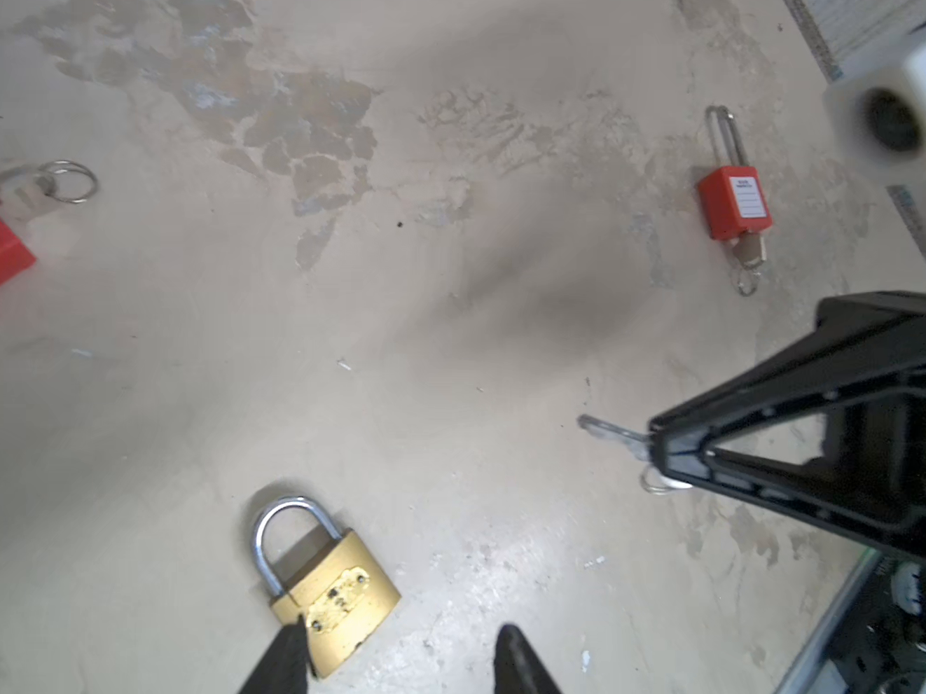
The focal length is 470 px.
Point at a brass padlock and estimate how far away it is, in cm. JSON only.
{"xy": [342, 598], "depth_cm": 21.2}
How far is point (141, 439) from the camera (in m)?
0.212
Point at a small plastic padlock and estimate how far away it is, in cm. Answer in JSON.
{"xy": [735, 207], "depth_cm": 34.0}
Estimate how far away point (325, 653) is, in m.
0.208
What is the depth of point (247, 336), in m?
0.234
